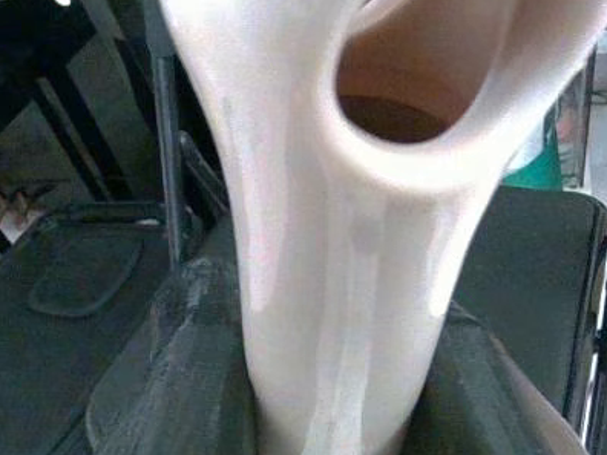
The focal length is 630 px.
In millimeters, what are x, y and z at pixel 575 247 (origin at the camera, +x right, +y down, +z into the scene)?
(233, 18, 547)

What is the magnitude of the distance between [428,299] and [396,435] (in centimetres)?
2.3

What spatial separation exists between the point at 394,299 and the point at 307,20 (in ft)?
0.08

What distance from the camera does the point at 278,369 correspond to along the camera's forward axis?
65mm

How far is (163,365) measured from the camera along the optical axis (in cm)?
6.8

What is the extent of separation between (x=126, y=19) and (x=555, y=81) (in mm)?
790

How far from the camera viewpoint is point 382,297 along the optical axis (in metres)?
0.06

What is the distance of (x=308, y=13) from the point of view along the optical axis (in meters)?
0.05

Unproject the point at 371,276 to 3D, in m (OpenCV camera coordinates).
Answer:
(0.006, 0.005, 0.056)

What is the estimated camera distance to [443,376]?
70 mm

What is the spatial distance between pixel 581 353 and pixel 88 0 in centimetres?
65.7

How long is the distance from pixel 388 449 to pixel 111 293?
0.89m

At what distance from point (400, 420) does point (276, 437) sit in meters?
0.01

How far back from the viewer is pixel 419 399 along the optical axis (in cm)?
7.2

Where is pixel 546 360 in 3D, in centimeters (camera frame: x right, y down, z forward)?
(18.1, 10.1, 47.1)

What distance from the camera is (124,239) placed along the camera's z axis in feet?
3.26

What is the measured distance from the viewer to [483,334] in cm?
7.5

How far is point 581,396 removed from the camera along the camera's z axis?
456 mm
